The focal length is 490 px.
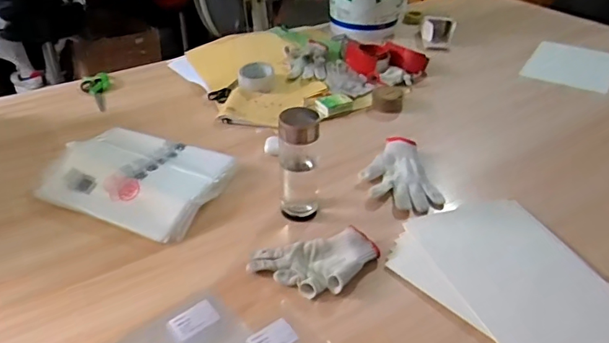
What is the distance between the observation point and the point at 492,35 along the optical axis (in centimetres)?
126.4

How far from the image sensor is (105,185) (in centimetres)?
85.9

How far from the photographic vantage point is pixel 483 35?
1268 mm

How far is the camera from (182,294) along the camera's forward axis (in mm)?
706

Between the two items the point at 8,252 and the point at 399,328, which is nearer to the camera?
the point at 399,328

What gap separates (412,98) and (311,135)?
48.3 cm

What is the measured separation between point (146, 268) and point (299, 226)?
0.829 ft

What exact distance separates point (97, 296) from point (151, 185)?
0.214 meters

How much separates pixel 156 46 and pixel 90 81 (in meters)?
1.239

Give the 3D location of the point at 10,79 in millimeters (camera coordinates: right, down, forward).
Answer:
(-1464, -460, 2366)

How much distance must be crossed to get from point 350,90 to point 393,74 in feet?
0.378

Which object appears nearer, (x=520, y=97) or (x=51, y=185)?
(x=51, y=185)

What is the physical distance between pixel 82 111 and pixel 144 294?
594mm

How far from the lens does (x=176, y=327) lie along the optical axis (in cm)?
65.1

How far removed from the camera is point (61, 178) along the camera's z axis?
2.875 ft

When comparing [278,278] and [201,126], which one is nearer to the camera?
[278,278]

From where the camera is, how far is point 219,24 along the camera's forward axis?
1638 millimetres

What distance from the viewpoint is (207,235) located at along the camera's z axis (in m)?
0.785

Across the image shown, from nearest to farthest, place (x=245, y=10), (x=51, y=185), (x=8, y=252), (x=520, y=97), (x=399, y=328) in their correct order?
1. (x=399, y=328)
2. (x=8, y=252)
3. (x=51, y=185)
4. (x=520, y=97)
5. (x=245, y=10)

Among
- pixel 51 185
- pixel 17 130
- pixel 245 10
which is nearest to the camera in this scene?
pixel 51 185

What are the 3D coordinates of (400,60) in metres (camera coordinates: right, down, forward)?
(0.248, -0.287, 1.272)

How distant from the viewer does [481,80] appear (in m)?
1.338

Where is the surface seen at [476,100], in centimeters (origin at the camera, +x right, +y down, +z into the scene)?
(48.4, -19.9, 139.7)
